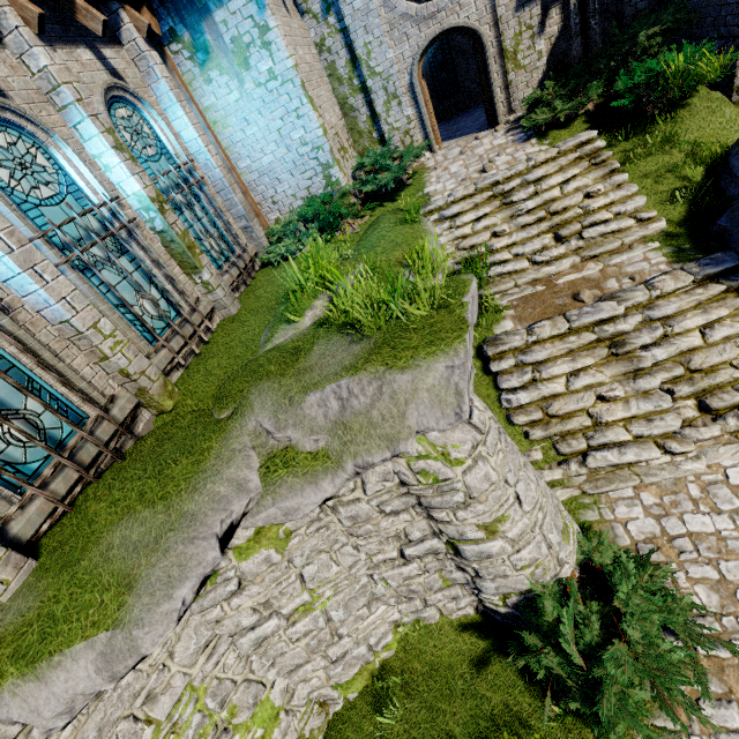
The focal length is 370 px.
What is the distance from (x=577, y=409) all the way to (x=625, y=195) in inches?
205

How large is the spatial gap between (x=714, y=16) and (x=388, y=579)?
13583 millimetres

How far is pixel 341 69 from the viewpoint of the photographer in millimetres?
11117

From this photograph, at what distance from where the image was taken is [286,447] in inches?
184

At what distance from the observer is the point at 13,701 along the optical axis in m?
3.11

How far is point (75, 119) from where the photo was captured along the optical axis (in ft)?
20.4

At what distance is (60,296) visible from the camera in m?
5.08

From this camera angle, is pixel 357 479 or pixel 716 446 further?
pixel 716 446

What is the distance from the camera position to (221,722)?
4.62 metres

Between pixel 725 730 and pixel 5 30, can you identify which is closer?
pixel 725 730

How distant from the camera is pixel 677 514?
573cm

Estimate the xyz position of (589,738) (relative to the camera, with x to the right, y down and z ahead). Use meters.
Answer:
(2.64, 4.43, 4.44)

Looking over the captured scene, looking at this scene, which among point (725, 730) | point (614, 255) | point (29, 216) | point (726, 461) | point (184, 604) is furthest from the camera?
point (614, 255)

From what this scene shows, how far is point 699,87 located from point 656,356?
22.5ft

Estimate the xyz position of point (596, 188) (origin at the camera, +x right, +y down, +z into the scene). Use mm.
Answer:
(5196, -4138, 8461)

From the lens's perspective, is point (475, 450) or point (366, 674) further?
point (366, 674)

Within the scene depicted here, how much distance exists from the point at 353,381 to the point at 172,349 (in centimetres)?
423

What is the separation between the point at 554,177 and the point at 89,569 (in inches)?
440

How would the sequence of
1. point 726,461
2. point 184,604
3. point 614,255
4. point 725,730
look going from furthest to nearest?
point 614,255 > point 726,461 > point 725,730 > point 184,604

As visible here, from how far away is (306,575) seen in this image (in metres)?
4.81

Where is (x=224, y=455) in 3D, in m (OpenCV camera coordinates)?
(-1.79, 1.06, 4.57)

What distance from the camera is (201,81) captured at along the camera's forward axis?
30.1 feet

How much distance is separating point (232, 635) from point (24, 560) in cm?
250
